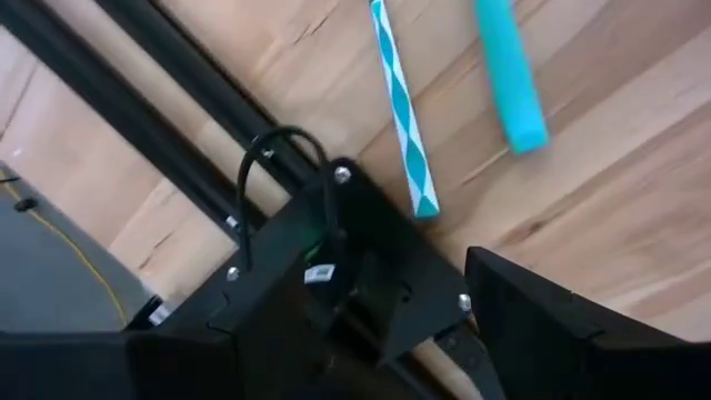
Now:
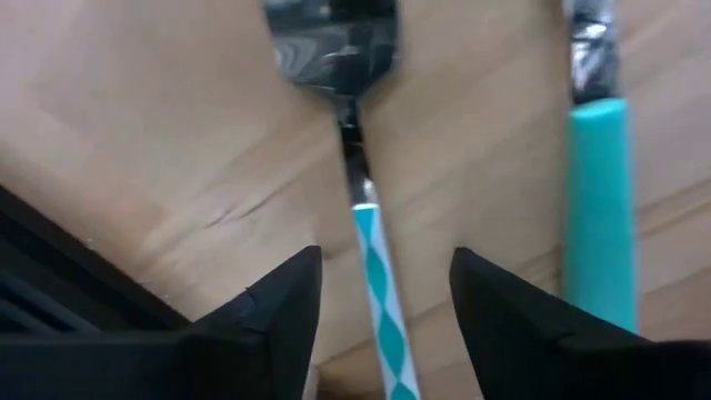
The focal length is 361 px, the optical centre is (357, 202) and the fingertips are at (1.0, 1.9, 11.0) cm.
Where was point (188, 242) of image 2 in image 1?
[282, 59]
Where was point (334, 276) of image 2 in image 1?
[363, 70]
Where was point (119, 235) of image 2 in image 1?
[245, 60]
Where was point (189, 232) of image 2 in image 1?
[283, 51]
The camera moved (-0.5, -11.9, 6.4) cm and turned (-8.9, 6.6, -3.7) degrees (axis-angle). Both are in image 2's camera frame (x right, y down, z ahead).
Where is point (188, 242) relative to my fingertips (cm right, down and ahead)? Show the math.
Match in image 1: (282, 59)
Lens distortion: small
Corrected for the turn = (282, 59) rotated by (8.9, -6.6, 3.7) degrees = (242, -23)
Disparity in y = -23 - 242 = -265 px
Pixels from centre = -23 - 202 = -225 px
Depth = (focal length * move down - pixels from centre * move ahead) / disparity = (361 * (-11.9) - (-225) * 6.4) / (-265) = (-4295.9 - (-1440)) / (-265) = -2855.9 / (-265) = 10.8 cm
Right of the camera = (x - centre x) * depth / focal length = (188 - 357) * 10.8 / 361 = -5.1 cm
Down from the camera = (y - centre y) * depth / focal length = (242 - 202) * 10.8 / 361 = 1.2 cm
From the fingertips = (right, down, depth) - fingertips = (-5.1, 1.2, 10.8) - (1.0, 1.9, 11.0) = (-6.1, -0.7, -0.2) cm
Between the fingers? no
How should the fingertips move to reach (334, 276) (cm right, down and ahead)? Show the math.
Match in image 1: (363, 70)
Lens distortion: small
Corrected for the turn = (363, 70) rotated by (8.9, -6.6, 3.7) degrees = (331, 1)
Disparity in y = 1 - 276 = -275 px
Pixels from centre = 1 - 202 = -201 px
Depth = (focal length * move down - pixels from centre * move ahead) / disparity = (361 * (-11.9) - (-201) * 6.4) / (-275) = (-4295.9 - (-1286.4)) / (-275) = -3009.5 / (-275) = 10.9 cm
Right of the camera = (x - centre x) * depth / focal length = (334 - 357) * 10.9 / 361 = -0.7 cm
Down from the camera = (y - centre y) * depth / focal length = (276 - 202) * 10.9 / 361 = 2.2 cm
From the fingertips = (right, down, depth) - fingertips = (-0.7, 2.2, 10.9) - (1.0, 1.9, 11.0) = (-1.7, 0.3, -0.1) cm
Between the fingers? yes
